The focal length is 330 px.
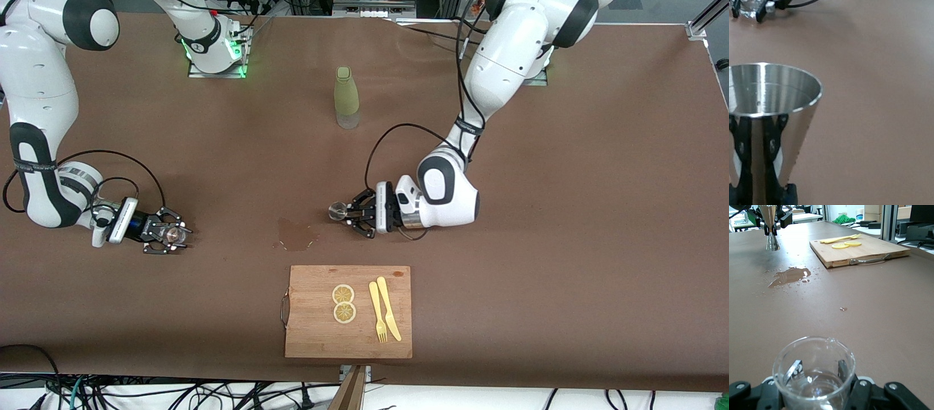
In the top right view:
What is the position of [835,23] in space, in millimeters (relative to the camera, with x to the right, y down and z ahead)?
(7, -154, 640)

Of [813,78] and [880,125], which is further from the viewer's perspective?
[880,125]

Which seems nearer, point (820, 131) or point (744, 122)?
point (744, 122)

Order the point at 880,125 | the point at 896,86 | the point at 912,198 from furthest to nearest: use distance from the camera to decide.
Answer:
1. the point at 896,86
2. the point at 880,125
3. the point at 912,198

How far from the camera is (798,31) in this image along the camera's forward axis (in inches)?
22.20

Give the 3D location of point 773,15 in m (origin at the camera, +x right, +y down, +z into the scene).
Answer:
(-0.109, -0.164, 0.605)

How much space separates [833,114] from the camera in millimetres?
389

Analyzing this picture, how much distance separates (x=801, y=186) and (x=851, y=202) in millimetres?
43

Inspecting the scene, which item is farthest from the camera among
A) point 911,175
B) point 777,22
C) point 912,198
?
point 777,22

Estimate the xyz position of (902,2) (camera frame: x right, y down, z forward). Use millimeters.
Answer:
(182, -258, 870)

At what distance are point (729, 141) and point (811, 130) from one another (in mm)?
243

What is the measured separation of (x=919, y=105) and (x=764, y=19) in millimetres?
304

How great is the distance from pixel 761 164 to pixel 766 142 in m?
0.011

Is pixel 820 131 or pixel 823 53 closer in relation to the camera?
pixel 820 131

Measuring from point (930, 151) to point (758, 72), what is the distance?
27.5 cm

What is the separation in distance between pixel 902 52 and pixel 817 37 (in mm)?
151

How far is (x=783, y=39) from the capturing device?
0.528 m

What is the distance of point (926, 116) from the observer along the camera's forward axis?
1.429ft

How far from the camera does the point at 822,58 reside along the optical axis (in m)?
0.500

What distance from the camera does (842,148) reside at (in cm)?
34.5

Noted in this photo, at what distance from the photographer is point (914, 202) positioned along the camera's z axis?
0.312 m

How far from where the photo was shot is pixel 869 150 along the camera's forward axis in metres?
0.353

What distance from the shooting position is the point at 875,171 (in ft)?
1.082
